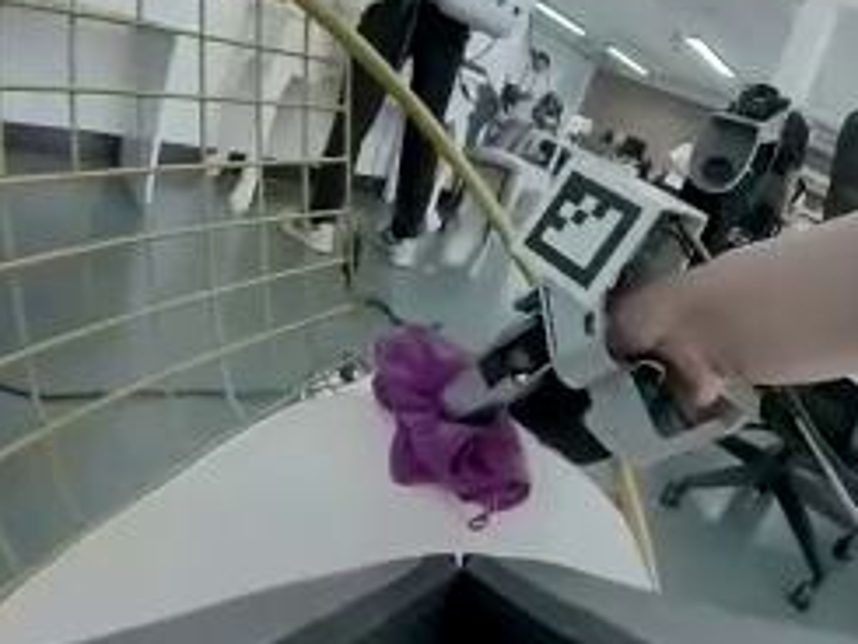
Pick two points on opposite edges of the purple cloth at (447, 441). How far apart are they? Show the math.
Actual span ~ 14.4 cm
Opposite edges: (393, 332), (486, 517)
Span in the image = sqrt((486 - 393)**2 + (517 - 332)**2) = 207 px
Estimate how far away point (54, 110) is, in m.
1.608
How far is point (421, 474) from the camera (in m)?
0.330
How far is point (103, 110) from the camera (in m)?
1.726
